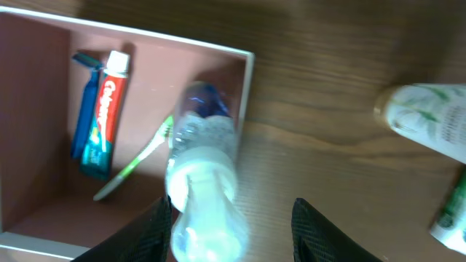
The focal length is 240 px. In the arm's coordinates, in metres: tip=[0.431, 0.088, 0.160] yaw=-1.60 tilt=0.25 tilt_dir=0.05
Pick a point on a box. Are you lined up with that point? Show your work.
Box: at (55, 223)
Where the gripper would land: (234, 133)
Gap right in the image ≈ -0.176 m
Gap up in the image ≈ -0.082 m
Image right, in the arm's axes = (cos(yaw), sin(yaw)) = (cos(-1.60), sin(-1.60)) = (-0.029, -1.000)
Image up, in the arm's axes = (-sin(yaw), cos(yaw)) = (1.000, -0.029)
Move = gap right × image right + gap up × image up = -0.176 × (-0.029, -1.000) + (-0.082) × (1.000, -0.029) = (-0.077, 0.178) m
Goal = tip + move = (0.431, 0.088) + (-0.077, 0.178) = (0.354, 0.266) m
Distance to move = √((-0.077)² + 0.178²) = 0.194 m
Lined up (within 0.02 m)? 0.194 ≥ 0.02, so no
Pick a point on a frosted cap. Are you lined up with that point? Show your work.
Frosted cap: at (119, 58)
Where the gripper would land: (234, 133)
Gap right in the image ≈ -0.114 m
Gap up in the image ≈ 0.078 m
Image right, in the arm's axes = (cos(yaw), sin(yaw)) = (cos(-1.60), sin(-1.60)) = (-0.029, -1.000)
Image up, in the arm's axes = (-sin(yaw), cos(yaw)) = (1.000, -0.029)
Move = gap right × image right + gap up × image up = -0.114 × (-0.029, -1.000) + 0.078 × (1.000, -0.029) = (0.081, 0.112) m
Goal = tip + move = (0.431, 0.088) + (0.081, 0.112) = (0.512, 0.200) m
Distance to move = √(0.081² + 0.112²) = 0.138 m
Lined up (within 0.02 m)? 0.138 ≥ 0.02, so no
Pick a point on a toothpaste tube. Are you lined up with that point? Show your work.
Toothpaste tube: at (96, 159)
Where the gripper would land: (234, 133)
Gap right in the image ≈ -0.152 m
Gap up in the image ≈ -0.029 m
Image right, in the arm's axes = (cos(yaw), sin(yaw)) = (cos(-1.60), sin(-1.60)) = (-0.029, -1.000)
Image up, in the arm's axes = (-sin(yaw), cos(yaw)) = (1.000, -0.029)
Move = gap right × image right + gap up × image up = -0.152 × (-0.029, -1.000) + (-0.029) × (1.000, -0.029) = (-0.025, 0.153) m
Goal = tip + move = (0.431, 0.088) + (-0.025, 0.153) = (0.406, 0.241) m
Distance to move = √((-0.025)² + 0.153²) = 0.155 m
Lined up (within 0.02 m)? 0.155 ≥ 0.02, so no
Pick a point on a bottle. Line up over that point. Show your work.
Bottle: at (419, 109)
Where the gripper would land: (234, 133)
Gap right in the image ≈ 0.148 m
Gap up in the image ≈ 0.035 m
Image right, in the arm's axes = (cos(yaw), sin(yaw)) = (cos(-1.60), sin(-1.60)) = (-0.029, -1.000)
Image up, in the arm's axes = (-sin(yaw), cos(yaw)) = (1.000, -0.029)
Move = gap right × image right + gap up × image up = 0.148 × (-0.029, -1.000) + 0.035 × (1.000, -0.029) = (0.031, -0.149) m
Goal = tip + move = (0.431, 0.088) + (0.031, -0.149) = (0.462, -0.061) m
Distance to move = √(0.031² + (-0.149)²) = 0.152 m
Already lined up (within 0.02 m)? 0.152 ≥ 0.02, so no
